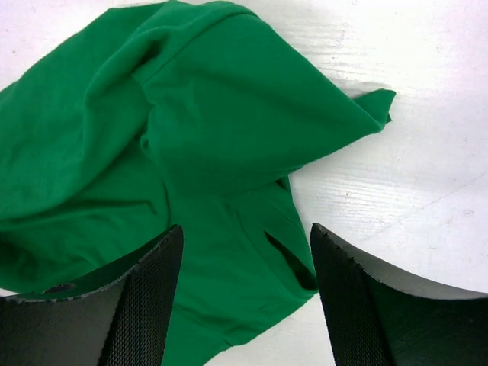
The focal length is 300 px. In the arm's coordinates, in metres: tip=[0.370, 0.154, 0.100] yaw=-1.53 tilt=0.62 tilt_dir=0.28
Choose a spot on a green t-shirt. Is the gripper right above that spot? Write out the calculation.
Green t-shirt: at (173, 113)
Going straight down, the gripper lands at: (264, 186)
Offset right in the image ≈ -0.054 m
Offset up in the image ≈ 0.051 m
Image right, in the arm's axes = (cos(yaw), sin(yaw)) = (cos(-1.53), sin(-1.53)) = (0.041, -0.999)
Image up, in the arm's axes = (-sin(yaw), cos(yaw)) = (0.999, 0.041)
Move = offset right * image right + offset up * image up = -0.054 * (0.041, -0.999) + 0.051 * (0.999, 0.041) = (0.049, 0.056) m
Goal = tip + move = (0.370, 0.154) + (0.049, 0.056) = (0.419, 0.210) m
Distance to move = sqrt(0.049^2 + 0.056^2) = 0.074 m
Lined up (within 0.02 m)? 0.074 >= 0.02, so no
